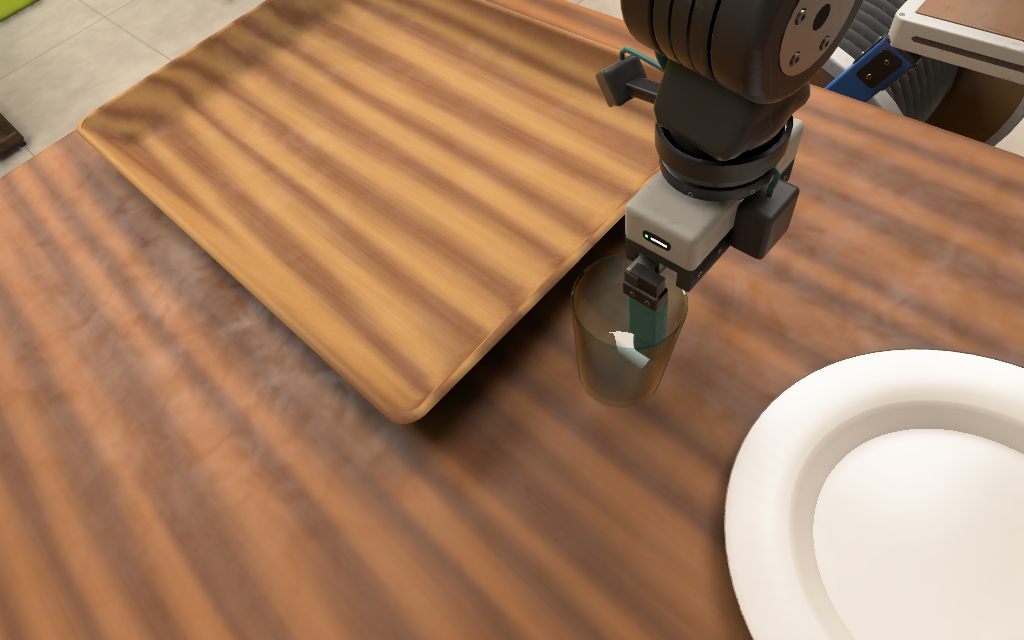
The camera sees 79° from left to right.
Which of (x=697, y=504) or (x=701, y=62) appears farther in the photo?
(x=697, y=504)

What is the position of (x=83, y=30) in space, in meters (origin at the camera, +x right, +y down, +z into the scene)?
(-1.832, -1.238, 2.666)

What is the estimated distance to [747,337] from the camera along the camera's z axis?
0.484m

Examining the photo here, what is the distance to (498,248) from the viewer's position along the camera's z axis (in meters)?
0.564

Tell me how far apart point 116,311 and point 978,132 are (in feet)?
4.275

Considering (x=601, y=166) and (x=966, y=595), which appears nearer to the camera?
(x=966, y=595)

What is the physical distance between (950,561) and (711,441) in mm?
152

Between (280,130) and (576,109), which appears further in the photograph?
(280,130)

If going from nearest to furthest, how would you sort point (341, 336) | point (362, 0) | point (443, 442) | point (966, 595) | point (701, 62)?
point (701, 62)
point (966, 595)
point (443, 442)
point (341, 336)
point (362, 0)

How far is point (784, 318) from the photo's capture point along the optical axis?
48.8 centimetres

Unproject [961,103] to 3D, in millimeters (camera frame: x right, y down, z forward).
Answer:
(756, -364, 1049)

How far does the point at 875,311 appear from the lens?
0.478m

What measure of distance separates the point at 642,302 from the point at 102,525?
446 mm

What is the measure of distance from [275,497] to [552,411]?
8.69 inches

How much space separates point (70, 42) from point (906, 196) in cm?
321.5

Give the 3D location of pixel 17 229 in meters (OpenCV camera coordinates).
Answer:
(-0.560, -0.102, 0.706)

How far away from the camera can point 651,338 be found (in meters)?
0.407

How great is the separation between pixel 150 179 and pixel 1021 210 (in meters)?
0.814

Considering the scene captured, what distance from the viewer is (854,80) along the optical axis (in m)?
0.673

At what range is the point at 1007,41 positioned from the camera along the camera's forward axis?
21.98 inches

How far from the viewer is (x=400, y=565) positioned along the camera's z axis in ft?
1.415

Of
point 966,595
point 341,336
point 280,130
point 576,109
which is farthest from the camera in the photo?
point 280,130

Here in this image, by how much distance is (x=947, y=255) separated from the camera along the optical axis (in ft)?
1.623
